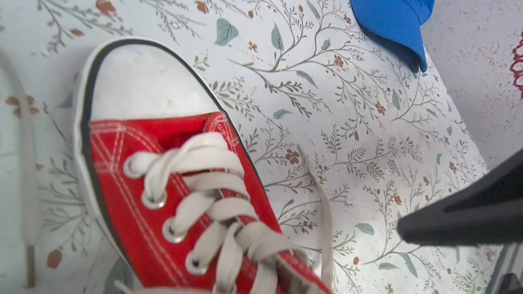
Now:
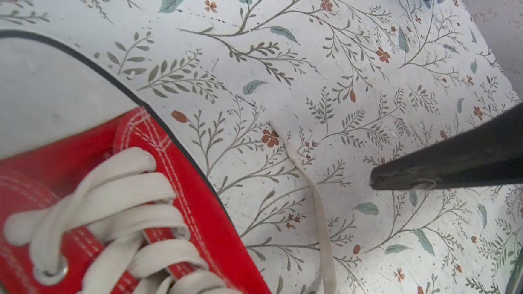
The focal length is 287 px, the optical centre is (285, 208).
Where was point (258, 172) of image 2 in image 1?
[282, 182]
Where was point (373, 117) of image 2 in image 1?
[371, 155]
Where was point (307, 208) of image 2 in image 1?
[318, 219]
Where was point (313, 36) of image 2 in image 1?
[328, 83]
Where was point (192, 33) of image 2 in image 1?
[237, 64]
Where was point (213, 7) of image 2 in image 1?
[254, 47]
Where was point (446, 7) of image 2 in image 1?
[428, 80]
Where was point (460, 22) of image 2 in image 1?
[439, 94]
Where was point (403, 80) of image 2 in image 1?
[395, 131]
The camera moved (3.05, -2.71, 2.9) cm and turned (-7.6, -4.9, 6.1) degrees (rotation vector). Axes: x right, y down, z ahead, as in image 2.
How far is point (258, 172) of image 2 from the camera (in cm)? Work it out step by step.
Match in image 1: (282, 182)
Lens distortion: small
Without the rotation = (282, 182) rotated by (7.6, 4.9, -6.1) degrees = (302, 142)
Shift in x = 302 - 258 = 44 px
Pixels from centre = 302 - 285 = 17 px
Depth = (focal length * move right - pixels from centre * move ahead) / shift = (287 * 3.05 - 17 * 2.9) / 44 = (875.35 - 49.3) / 44 = 826.05 / 44 = 18.8 cm
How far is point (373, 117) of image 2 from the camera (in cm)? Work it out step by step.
Match in image 1: (371, 155)
Lens distortion: small, but non-square pixels can throw off triangulation
Depth ≈ 26.2 cm
